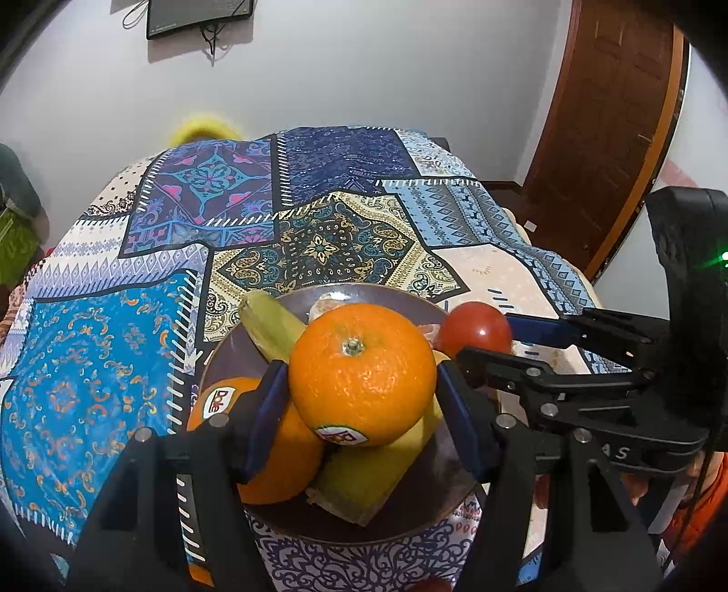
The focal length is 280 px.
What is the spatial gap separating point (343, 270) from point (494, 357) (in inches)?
6.58

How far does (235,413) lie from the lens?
77mm

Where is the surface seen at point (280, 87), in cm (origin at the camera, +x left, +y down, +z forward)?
(33.8, -81.9, 84.9)

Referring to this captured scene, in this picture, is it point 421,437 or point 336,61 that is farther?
point 336,61

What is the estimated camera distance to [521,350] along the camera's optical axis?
0.208 m

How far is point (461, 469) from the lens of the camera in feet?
0.410

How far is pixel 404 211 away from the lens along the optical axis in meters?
0.337

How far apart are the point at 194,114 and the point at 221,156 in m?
0.774

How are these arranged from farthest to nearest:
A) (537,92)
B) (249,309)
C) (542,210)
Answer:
(542,210)
(537,92)
(249,309)

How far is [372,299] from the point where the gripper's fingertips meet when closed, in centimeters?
10.1

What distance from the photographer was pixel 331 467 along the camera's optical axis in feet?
0.353

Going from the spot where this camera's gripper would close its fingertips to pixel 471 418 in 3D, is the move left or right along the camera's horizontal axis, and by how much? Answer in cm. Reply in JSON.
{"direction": "right", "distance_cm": 3.3}

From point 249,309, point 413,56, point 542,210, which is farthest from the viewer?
point 542,210

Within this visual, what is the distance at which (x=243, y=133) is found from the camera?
0.930 metres

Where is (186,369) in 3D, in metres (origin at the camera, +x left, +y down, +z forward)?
(0.128, 0.054, 0.166)

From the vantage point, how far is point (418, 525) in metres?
0.099

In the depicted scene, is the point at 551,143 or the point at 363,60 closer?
the point at 363,60

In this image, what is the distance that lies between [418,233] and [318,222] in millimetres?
115

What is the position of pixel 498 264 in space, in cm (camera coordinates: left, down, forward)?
(-14.3, -3.2, 27.6)

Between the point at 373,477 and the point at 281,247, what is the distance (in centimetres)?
23.9

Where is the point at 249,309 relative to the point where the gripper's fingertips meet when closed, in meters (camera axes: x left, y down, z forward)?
(0.079, -0.024, 0.050)

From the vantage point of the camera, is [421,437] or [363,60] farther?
[363,60]

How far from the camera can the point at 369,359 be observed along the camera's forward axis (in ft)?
0.318

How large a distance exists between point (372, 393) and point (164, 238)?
285 millimetres

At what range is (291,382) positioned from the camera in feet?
0.337

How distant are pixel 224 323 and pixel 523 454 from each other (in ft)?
0.730

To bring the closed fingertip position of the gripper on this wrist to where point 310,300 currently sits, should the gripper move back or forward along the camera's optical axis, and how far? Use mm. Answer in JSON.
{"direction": "forward", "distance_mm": 89}
